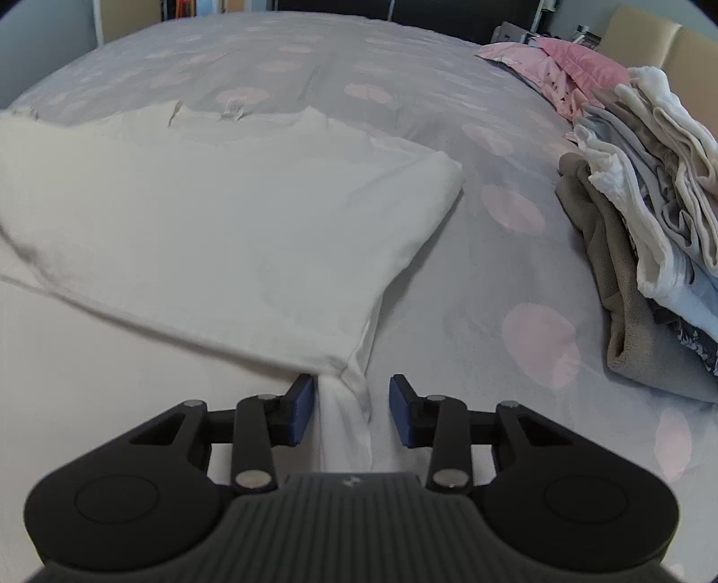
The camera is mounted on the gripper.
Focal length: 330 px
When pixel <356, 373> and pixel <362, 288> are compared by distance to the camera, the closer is pixel <356, 373>.
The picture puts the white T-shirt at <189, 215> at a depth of 22 centimetres.
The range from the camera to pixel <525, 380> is 19 centimetres.
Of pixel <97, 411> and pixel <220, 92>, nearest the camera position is pixel <97, 411>.
